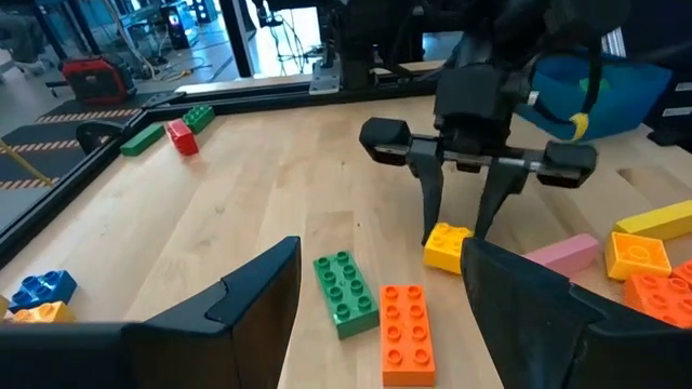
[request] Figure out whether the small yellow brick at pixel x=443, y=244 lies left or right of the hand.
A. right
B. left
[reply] A
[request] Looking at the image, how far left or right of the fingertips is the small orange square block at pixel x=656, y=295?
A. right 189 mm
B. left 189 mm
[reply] A
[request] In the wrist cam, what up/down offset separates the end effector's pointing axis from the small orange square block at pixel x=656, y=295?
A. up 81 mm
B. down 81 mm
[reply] B
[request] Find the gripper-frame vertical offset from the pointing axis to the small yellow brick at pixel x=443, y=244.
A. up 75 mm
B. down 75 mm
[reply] B
